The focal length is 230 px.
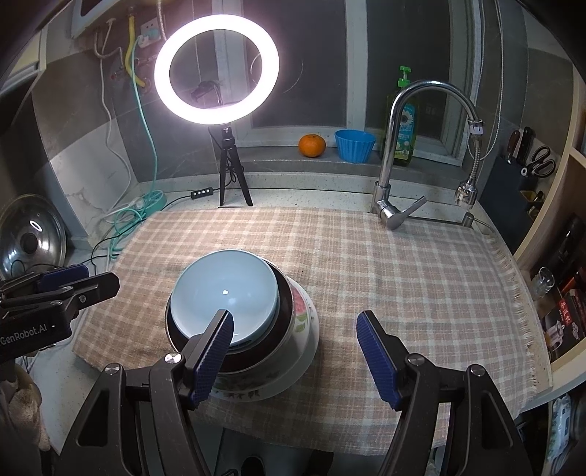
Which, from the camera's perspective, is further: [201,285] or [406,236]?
[406,236]

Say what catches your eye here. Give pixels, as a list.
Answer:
- pot lid (29,242)

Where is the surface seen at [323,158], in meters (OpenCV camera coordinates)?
(0.078, -0.261, 0.575)

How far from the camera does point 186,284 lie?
0.22m

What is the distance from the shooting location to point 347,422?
215 mm

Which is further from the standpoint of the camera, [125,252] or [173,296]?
[125,252]

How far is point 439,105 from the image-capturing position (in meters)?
0.51

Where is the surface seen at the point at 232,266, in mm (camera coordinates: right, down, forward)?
(-67, 12, 238)

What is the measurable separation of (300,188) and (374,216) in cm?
24.3

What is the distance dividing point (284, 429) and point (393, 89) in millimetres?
798

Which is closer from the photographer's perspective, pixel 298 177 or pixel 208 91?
pixel 208 91

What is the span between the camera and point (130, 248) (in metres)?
0.43

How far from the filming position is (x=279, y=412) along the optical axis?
0.23m

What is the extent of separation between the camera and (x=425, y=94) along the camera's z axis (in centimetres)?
49.4

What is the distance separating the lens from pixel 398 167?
21.45 inches

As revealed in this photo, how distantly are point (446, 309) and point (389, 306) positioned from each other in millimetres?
107

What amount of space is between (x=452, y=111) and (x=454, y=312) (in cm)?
65.5

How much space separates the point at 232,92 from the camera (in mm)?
537
